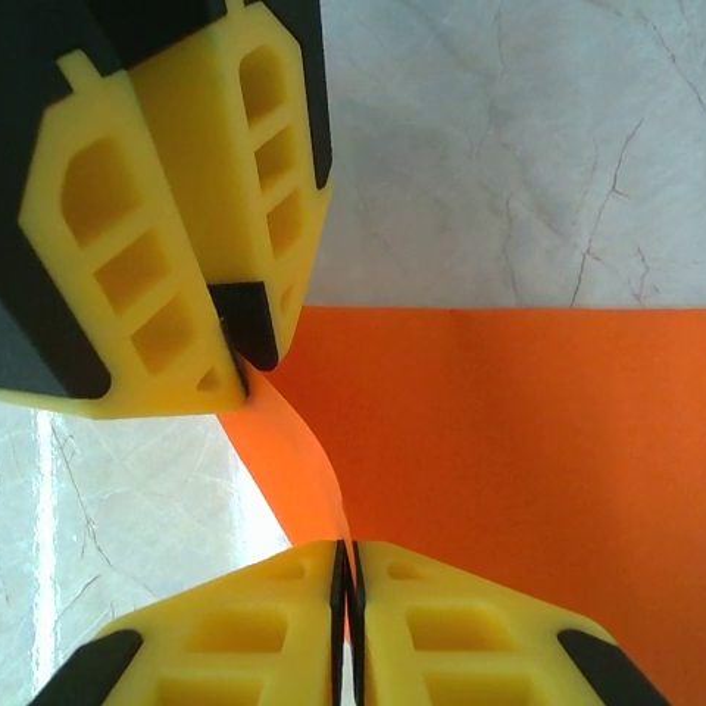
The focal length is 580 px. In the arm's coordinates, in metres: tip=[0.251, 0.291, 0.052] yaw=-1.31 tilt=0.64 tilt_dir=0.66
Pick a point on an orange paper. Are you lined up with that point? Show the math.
Orange paper: at (612, 464)
Spot straight below the gripper: (399, 528)
Offset right in the picture ≈ 0.045 m
Offset up in the picture ≈ 0.015 m
Picture right, in the arm's axes = (cos(yaw), sin(yaw)) = (cos(-1.31), sin(-1.31)) = (0.258, -0.966)
Picture up, in the arm's axes = (-sin(yaw), cos(yaw)) = (0.966, 0.258)
Move = offset right × picture right + offset up × picture up = 0.045 × (0.258, -0.966) + 0.015 × (0.966, 0.258) = (0.026, -0.040) m
Target = tip + move = (0.251, 0.291) + (0.026, -0.040) = (0.277, 0.251) m
Length of the move = √(0.026² + (-0.040)²) = 0.048 m
Lined up (within 0.02 m)? 0.048 ≥ 0.02, so no
